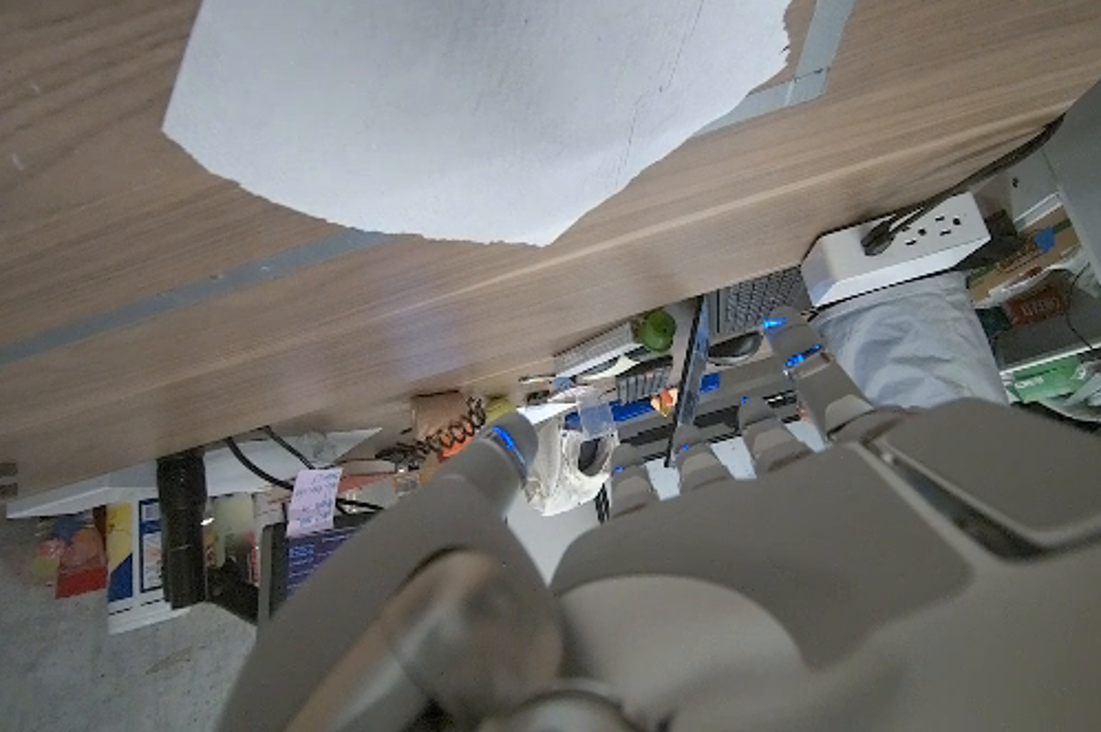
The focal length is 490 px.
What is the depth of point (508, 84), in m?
0.201
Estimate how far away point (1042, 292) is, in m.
1.654
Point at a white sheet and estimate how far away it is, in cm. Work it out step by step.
Location: (440, 84)
Edges: (175, 91), (749, 91)
Apparent size = 749 − 175 = 574 px
Real size ≈ 23.2 cm
Distance = focal length × real size / apparent size = 490 × 23.2 / 574 = 19.8 cm
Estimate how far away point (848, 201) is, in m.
0.396
